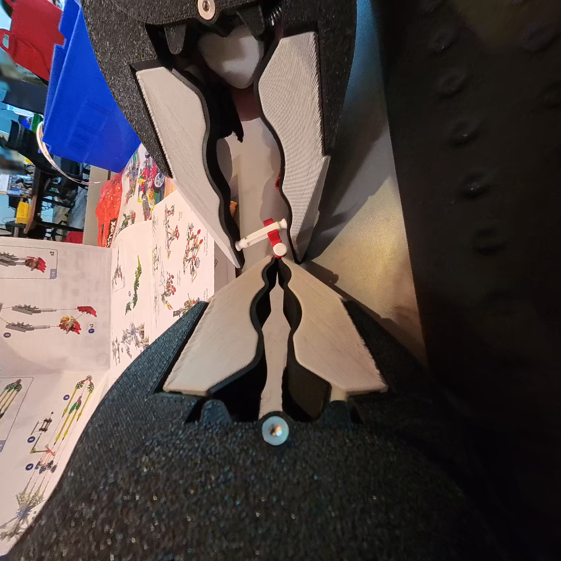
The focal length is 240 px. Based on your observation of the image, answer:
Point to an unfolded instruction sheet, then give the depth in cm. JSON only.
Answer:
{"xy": [76, 303], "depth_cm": 33.1}

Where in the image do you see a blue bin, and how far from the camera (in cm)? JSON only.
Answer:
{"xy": [82, 106], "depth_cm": 29.6}

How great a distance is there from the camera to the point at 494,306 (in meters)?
0.08

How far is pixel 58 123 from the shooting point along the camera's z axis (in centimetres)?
31.2

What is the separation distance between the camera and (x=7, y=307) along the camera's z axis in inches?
11.64

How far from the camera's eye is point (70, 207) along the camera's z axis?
169.30 inches

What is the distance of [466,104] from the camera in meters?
0.09

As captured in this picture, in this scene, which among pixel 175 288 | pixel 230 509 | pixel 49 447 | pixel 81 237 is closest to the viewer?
pixel 230 509

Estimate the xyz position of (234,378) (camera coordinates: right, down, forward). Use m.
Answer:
(-0.013, 0.027, 0.066)

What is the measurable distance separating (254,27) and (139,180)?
333 mm

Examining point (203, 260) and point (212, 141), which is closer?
point (212, 141)

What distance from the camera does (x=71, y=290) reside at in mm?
330

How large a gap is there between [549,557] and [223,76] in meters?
0.21

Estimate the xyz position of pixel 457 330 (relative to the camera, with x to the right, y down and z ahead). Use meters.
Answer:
(0.065, 0.018, 0.086)

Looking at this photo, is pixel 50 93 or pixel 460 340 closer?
pixel 460 340

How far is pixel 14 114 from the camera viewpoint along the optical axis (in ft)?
11.58

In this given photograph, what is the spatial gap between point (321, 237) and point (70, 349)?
1.256 feet

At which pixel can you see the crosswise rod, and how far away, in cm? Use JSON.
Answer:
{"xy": [258, 236], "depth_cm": 13.6}

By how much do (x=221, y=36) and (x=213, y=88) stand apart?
2.1 cm

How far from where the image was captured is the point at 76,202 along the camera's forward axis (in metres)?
4.44
